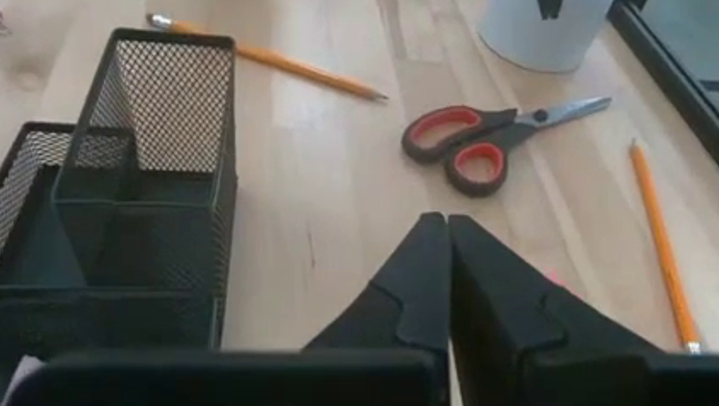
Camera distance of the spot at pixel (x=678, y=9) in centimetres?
Somewhere near 244.8cm.
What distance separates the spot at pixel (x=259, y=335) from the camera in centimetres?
Roughly 27.3cm from the viewpoint.
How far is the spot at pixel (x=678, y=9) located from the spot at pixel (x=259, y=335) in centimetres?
283.3cm
